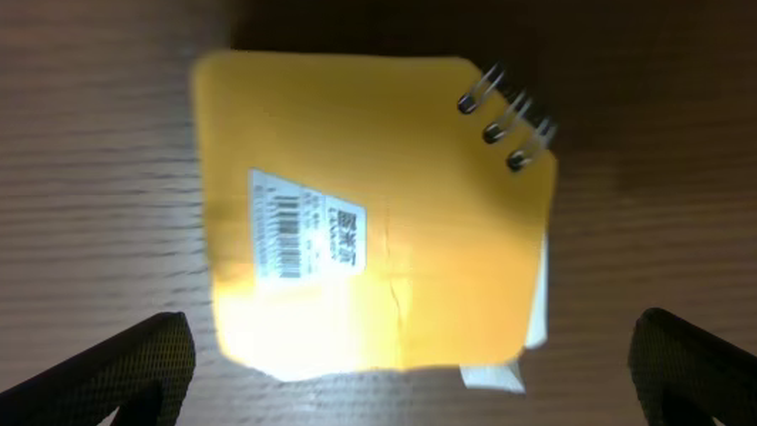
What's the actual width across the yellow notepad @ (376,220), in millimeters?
79 mm.

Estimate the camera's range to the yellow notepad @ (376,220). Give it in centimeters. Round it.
10 cm.

